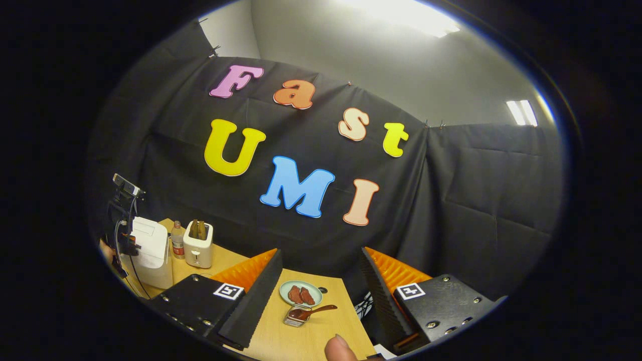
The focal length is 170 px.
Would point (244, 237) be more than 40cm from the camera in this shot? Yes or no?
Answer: yes
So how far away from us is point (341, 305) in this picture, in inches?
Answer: 22.0in
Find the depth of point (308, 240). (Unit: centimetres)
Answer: 93.6cm
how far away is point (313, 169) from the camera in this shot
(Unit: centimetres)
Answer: 91.2cm
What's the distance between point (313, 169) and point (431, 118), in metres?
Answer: 1.357m
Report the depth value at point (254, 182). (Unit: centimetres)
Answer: 83.3cm
